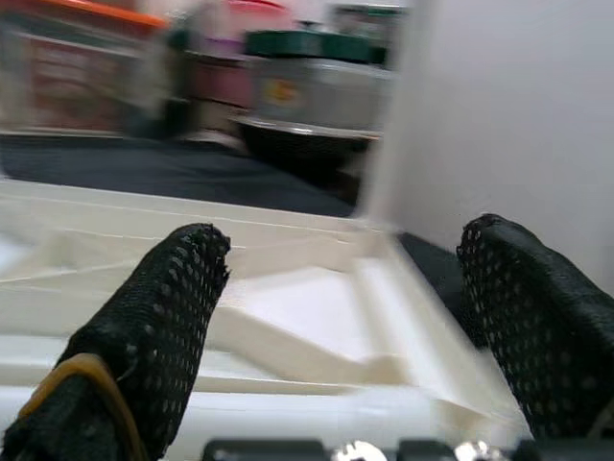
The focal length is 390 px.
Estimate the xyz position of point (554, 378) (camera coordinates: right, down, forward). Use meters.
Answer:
(0.041, 0.026, 0.065)

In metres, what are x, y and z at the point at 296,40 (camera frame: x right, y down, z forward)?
(-0.020, -0.391, 0.835)

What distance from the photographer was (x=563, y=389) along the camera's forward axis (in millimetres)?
63

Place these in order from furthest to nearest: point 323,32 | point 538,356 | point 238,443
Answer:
point 323,32, point 538,356, point 238,443

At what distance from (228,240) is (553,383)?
0.083 meters

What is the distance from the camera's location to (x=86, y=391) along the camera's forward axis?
0.179ft

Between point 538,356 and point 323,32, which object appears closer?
point 538,356

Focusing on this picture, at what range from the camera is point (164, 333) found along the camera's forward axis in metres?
0.065

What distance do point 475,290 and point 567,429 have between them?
0.113 feet

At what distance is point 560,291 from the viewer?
65 mm

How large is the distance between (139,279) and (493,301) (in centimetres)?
7.1

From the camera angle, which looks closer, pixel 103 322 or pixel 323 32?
pixel 103 322

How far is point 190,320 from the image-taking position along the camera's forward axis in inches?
3.01

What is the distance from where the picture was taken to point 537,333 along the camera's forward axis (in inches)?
2.70

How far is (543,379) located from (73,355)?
2.98 inches

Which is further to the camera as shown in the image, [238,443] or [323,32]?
[323,32]

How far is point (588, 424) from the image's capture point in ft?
0.192

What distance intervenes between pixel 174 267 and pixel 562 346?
6.7 centimetres

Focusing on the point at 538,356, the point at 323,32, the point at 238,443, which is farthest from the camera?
the point at 323,32

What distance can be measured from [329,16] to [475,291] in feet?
3.257

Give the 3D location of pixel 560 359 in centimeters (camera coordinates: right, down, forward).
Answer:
(4.1, 2.2, 6.3)

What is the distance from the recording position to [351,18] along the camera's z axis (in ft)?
3.046

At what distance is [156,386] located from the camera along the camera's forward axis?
0.064m
